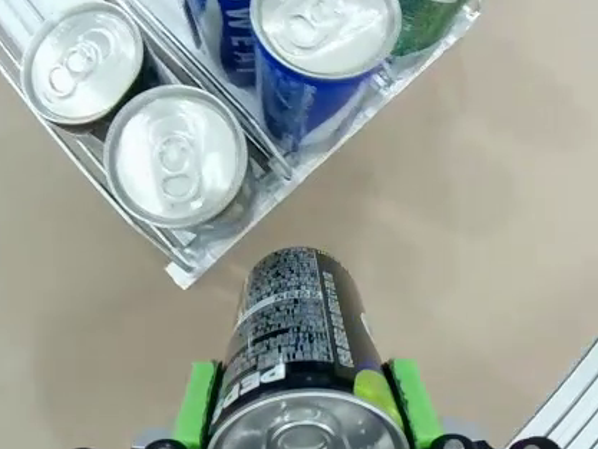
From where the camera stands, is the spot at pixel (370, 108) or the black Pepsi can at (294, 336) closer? The black Pepsi can at (294, 336)
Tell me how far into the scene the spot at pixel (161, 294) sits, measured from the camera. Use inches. 11.9in
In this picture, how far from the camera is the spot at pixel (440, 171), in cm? 31.6cm
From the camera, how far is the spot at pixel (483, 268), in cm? 31.4cm
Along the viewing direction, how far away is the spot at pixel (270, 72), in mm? 189mm
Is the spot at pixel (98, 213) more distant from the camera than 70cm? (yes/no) No
